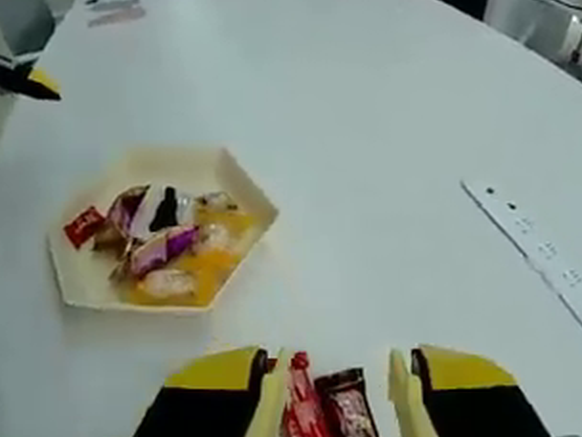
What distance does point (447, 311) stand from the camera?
32.3 centimetres

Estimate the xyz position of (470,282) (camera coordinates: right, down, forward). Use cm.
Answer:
(16.3, 6.2, 34.6)

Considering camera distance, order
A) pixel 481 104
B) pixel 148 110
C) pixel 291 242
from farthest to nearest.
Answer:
pixel 481 104, pixel 148 110, pixel 291 242

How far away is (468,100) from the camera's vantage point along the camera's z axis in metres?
0.615

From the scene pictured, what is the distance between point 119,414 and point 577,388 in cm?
35.8

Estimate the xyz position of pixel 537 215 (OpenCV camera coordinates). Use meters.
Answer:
(0.286, 0.002, 0.412)

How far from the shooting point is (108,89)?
57.5cm

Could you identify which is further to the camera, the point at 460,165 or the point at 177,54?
the point at 177,54

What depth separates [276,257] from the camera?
361 millimetres

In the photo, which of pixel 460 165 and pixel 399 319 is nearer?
pixel 399 319

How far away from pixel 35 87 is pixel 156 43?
389 millimetres

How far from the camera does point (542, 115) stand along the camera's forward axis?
606 millimetres

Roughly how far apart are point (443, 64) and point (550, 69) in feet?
1.137

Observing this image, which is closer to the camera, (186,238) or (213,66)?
(186,238)

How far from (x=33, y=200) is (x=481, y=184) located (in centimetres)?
52.5

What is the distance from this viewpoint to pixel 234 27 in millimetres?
796

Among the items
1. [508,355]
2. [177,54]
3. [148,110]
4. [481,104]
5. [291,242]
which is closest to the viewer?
[508,355]

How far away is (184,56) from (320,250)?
489 millimetres

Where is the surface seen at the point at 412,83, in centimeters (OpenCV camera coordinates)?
(20.7, -23.2, 64.6)

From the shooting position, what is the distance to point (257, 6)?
0.930 metres

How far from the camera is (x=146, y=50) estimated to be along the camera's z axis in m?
0.690

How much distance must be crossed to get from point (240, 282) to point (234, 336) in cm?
5.2

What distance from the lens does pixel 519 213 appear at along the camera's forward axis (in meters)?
0.415
